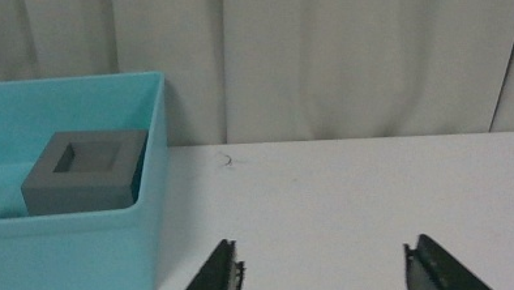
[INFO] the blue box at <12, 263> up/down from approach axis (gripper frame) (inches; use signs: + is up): -7.9
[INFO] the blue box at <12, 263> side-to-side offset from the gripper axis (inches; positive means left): 7.4
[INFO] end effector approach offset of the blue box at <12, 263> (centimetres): 20.1
